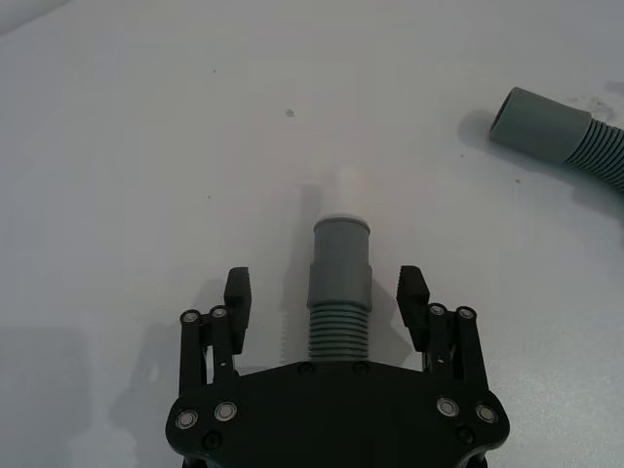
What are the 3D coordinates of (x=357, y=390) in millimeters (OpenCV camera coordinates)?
(13, 44, 108)

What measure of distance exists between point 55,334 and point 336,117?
21.1 cm

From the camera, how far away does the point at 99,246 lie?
0.23 meters

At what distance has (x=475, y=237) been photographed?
8.55 inches

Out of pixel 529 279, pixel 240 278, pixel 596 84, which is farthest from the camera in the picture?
pixel 596 84

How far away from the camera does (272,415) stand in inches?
3.94

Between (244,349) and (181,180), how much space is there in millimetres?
114

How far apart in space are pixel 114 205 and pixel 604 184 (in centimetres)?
29.7

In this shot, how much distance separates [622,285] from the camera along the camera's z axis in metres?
0.20

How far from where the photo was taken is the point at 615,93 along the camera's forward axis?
0.25 meters

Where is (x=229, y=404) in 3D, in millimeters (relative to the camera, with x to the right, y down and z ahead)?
(-22, 46, 104)

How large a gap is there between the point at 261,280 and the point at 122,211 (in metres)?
0.10

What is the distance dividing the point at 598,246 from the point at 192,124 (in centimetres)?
26.0

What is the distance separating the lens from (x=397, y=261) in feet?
0.70

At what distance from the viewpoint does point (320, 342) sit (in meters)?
0.17

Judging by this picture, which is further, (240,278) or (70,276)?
(70,276)

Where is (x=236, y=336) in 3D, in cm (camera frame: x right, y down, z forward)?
(-2.9, 3.9, 14.9)

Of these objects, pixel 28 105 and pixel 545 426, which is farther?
pixel 28 105

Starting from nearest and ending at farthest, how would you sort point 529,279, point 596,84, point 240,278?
point 240,278
point 529,279
point 596,84

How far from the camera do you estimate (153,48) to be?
29.6 cm

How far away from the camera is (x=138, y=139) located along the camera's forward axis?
258mm

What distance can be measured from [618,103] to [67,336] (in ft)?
1.19

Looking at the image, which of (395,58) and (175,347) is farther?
(395,58)
